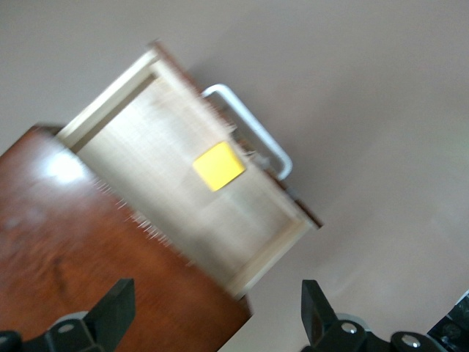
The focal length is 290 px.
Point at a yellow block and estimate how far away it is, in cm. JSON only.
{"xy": [218, 165], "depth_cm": 37.9}
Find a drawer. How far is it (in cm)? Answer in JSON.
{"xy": [145, 132], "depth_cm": 40.4}
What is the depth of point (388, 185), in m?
0.61
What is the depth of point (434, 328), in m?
0.67
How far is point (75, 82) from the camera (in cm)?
48.8
